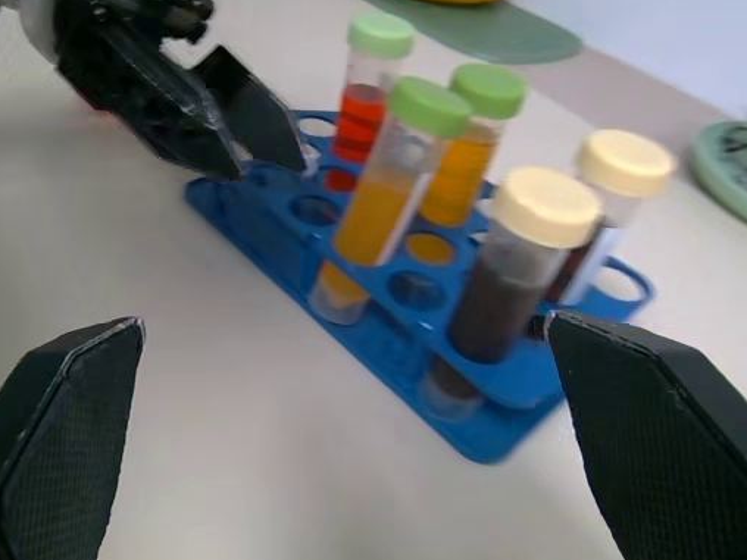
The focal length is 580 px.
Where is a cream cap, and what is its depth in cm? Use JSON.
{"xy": [546, 207], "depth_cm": 19.7}
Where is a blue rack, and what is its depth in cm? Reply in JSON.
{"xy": [278, 215], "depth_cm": 28.7}
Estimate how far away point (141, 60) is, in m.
0.21
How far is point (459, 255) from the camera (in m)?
0.29
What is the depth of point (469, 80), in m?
0.27
